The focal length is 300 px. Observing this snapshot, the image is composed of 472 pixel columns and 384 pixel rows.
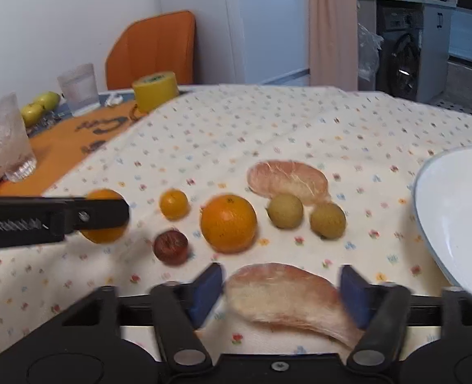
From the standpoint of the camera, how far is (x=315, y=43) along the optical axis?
1.058 meters

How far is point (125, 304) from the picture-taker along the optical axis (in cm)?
8.7

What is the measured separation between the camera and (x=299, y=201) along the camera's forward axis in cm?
22.7

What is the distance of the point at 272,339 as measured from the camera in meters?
0.160

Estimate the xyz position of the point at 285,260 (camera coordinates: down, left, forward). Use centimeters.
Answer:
(4.7, -3.4, 20.7)

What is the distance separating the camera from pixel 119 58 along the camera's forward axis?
44.63 inches

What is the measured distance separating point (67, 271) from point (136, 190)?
0.115 metres

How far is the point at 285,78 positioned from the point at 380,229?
97.9cm

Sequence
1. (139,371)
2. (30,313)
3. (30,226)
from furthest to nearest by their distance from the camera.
(30,313)
(30,226)
(139,371)

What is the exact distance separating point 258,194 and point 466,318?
0.700 ft

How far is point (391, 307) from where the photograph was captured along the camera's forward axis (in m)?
0.072

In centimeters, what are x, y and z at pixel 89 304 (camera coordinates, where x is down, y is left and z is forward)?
(3.3, 4.5, 8.1)

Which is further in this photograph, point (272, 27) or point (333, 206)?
point (272, 27)

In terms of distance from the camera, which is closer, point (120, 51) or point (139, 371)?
point (139, 371)

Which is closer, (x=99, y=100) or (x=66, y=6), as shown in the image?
(x=99, y=100)

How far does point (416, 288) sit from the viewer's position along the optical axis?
0.534 ft

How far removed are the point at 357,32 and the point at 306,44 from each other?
0.777 feet

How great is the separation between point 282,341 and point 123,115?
48.5cm

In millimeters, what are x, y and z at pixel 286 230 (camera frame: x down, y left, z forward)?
(30, -38, 229)

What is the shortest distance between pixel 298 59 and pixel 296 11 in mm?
196

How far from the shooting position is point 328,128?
34.6cm

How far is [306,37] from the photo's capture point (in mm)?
1048

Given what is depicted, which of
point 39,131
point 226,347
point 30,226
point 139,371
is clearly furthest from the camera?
point 39,131
